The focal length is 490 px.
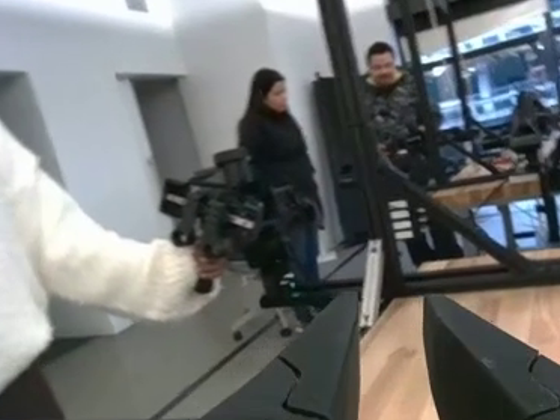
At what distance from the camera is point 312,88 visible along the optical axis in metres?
4.795

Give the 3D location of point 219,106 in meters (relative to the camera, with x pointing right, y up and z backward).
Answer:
(-0.545, 0.971, -4.782)

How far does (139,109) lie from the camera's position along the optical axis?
4.721 metres

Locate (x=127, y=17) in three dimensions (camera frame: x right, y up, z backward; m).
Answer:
(-1.287, 1.659, -4.530)

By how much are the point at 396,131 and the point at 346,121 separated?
1928 millimetres

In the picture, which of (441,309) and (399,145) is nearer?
(441,309)

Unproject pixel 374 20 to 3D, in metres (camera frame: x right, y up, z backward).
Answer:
(0.863, 1.718, -4.417)

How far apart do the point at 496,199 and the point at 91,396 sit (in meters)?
2.510

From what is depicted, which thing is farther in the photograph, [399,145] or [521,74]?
[521,74]

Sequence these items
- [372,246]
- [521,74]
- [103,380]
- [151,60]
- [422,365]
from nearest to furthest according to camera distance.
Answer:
1. [422,365]
2. [372,246]
3. [103,380]
4. [521,74]
5. [151,60]

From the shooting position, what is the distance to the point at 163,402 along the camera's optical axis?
2594 millimetres

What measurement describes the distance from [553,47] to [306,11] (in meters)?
2.346

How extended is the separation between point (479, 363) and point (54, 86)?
169.29 inches

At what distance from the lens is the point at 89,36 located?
421.8 centimetres

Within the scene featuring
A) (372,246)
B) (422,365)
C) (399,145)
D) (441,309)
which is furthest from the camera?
(399,145)

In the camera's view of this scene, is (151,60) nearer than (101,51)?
No

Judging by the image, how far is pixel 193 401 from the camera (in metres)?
2.512

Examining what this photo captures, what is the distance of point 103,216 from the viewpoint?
4.048 m

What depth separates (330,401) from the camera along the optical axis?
0.060 metres

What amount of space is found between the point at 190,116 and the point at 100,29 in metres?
1.054

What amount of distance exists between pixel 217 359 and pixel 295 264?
219.8cm

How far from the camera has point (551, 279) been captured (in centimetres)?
67.9

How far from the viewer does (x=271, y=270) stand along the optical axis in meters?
0.955
